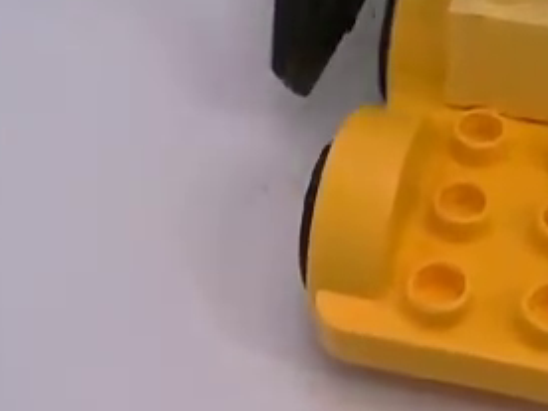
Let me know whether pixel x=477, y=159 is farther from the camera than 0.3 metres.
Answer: No.
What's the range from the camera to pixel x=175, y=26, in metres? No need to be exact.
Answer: 0.19
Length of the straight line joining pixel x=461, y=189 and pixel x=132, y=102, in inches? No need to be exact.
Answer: 3
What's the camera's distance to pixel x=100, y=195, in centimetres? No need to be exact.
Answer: 16
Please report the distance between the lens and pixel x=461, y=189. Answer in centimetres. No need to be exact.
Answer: 12
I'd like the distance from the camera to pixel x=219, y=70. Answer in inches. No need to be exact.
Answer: 7
